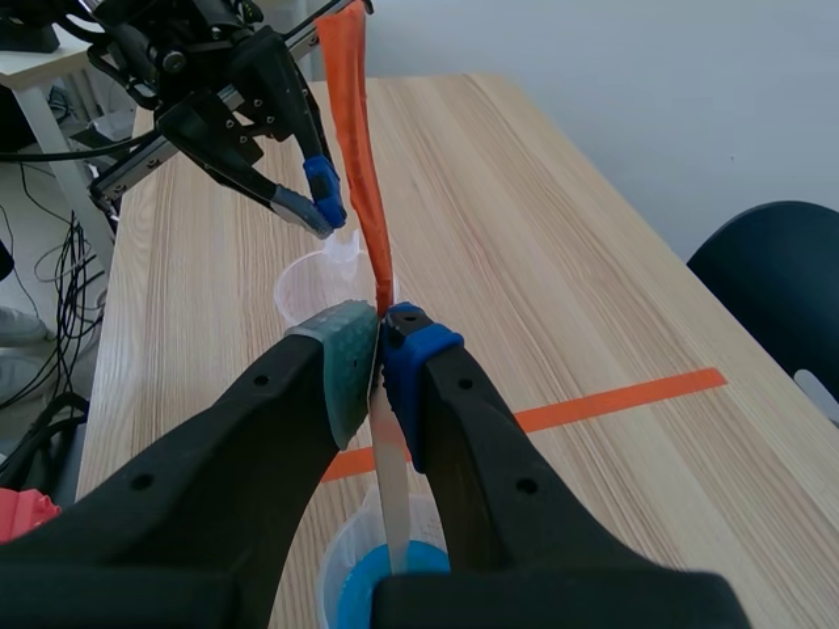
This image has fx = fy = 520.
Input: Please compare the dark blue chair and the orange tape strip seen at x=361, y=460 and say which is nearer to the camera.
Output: Closer: the orange tape strip
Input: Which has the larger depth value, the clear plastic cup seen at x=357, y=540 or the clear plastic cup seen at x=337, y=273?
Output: The clear plastic cup seen at x=337, y=273 is the more distant one.
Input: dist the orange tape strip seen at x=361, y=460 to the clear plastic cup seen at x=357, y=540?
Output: My estimate is 10.4 centimetres.
